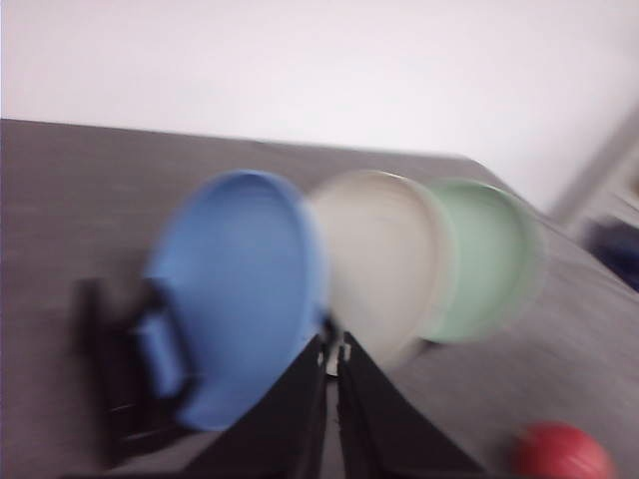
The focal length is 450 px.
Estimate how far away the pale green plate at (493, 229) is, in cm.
53.6
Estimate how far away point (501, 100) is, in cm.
105.6
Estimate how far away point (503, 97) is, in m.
1.05
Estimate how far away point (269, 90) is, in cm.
76.2
